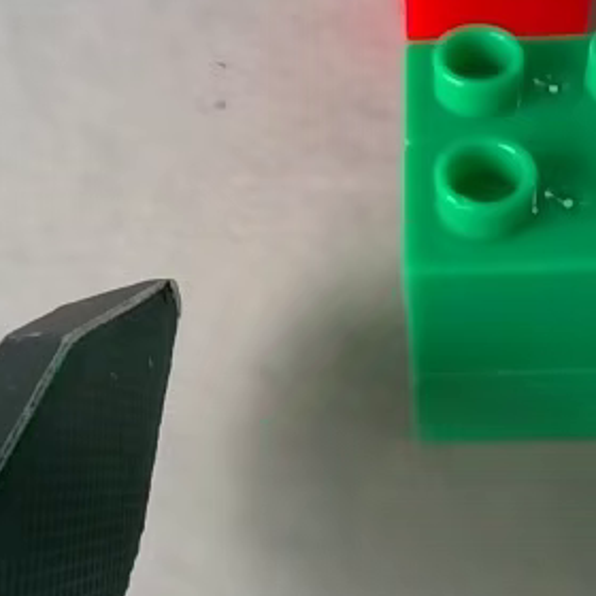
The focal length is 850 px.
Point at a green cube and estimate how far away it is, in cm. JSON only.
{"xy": [582, 258], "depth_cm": 8.6}
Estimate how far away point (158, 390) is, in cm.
9.6
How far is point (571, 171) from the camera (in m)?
0.093
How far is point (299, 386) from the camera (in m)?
0.123
